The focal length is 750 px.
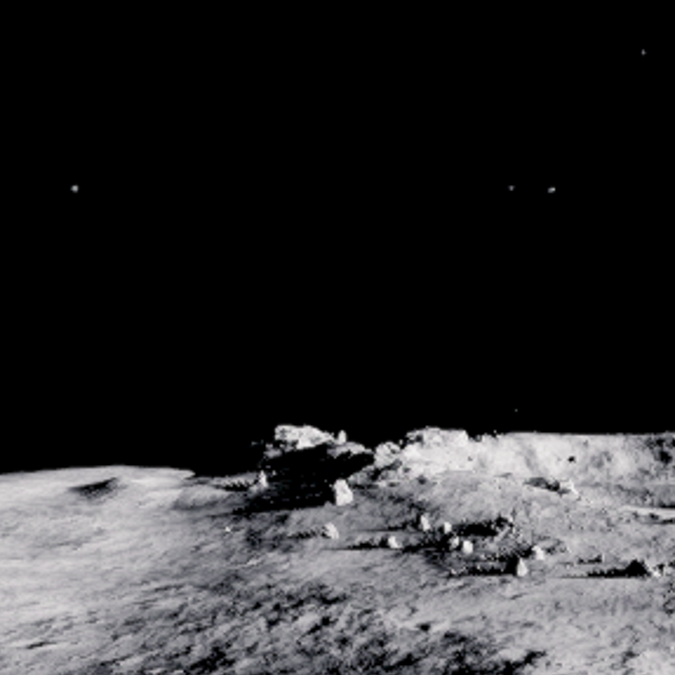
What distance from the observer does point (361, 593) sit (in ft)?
129

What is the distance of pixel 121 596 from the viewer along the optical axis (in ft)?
144

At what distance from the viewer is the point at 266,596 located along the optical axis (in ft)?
133

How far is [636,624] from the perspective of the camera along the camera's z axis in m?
26.4

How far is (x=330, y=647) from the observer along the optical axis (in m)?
25.6

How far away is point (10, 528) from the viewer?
78.3 metres

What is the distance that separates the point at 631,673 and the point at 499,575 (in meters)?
26.6

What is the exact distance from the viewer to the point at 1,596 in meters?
43.1

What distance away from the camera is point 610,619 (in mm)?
27765

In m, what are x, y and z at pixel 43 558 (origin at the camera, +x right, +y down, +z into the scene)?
(-24.52, 19.41, 63.50)

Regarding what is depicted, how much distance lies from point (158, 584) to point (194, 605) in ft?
37.1

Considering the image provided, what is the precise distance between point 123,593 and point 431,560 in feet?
70.5

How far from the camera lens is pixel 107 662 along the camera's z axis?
2559 cm

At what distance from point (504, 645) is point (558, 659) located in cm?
337

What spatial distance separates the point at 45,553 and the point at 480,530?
126 ft

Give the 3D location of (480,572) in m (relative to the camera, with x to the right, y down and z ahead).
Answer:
(9.13, 15.27, 45.46)

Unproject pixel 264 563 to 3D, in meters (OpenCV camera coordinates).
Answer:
(-5.54, 18.38, 57.94)

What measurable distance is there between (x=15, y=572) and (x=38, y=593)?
1057 centimetres
